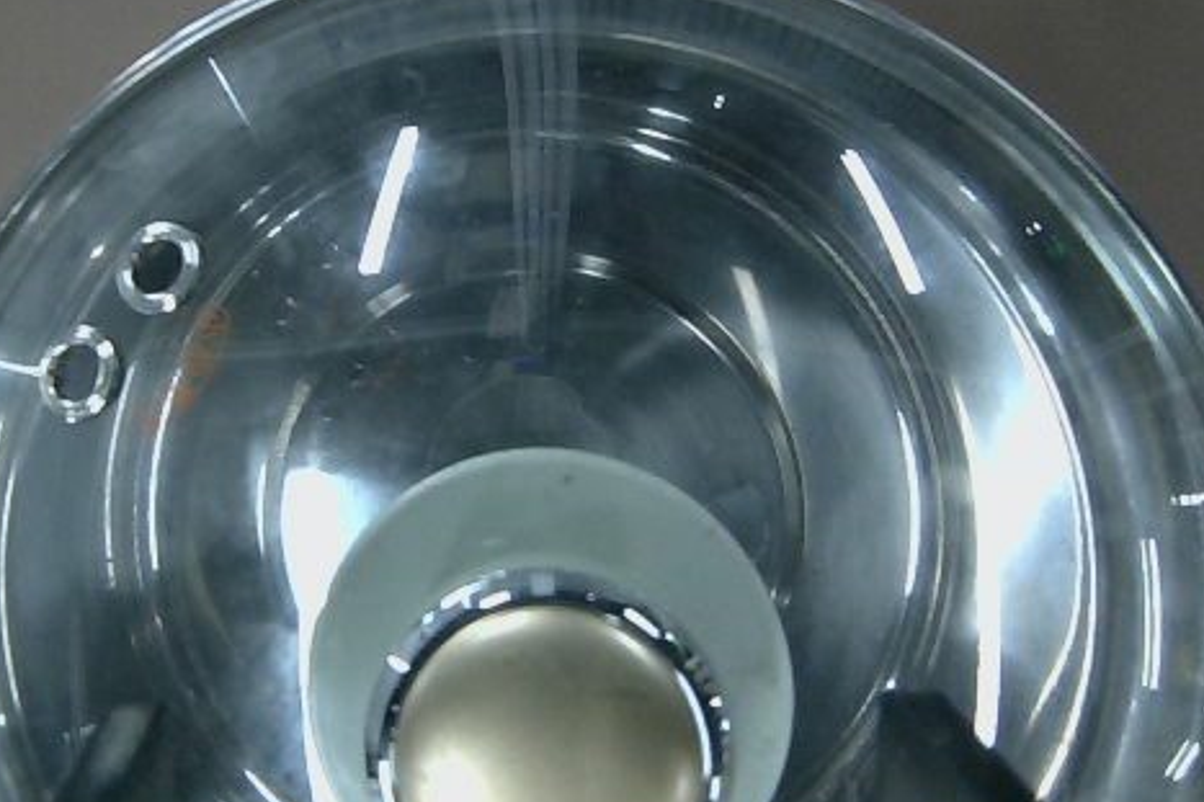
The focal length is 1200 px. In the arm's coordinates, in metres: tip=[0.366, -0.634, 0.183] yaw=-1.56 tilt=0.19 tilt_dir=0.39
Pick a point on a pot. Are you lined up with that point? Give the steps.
Pot: pixel (550, 364)
Where the gripper would land: (513, 725)
Error right in the image: about 0.010 m
Error up in the image: about 0.049 m
Image right, in the arm's axes = (cos(yaw), sin(yaw)) = (cos(-1.56), sin(-1.56)) = (0.011, -1.000)
Image up, in the arm's axes = (-sin(yaw), cos(yaw)) = (1.000, 0.011)
Move = error right * image right + error up * image up = 0.010 * (0.011, -1.000) + 0.049 * (1.000, 0.011) = (0.049, -0.009) m
New position = tip + move = (0.366, -0.634) + (0.049, -0.009) = (0.415, -0.643) m
Length of the move = sqrt(0.049^2 + (-0.009)^2) = 0.050 m
Lined up (within 0.02 m)? 0.050 >= 0.02, so no
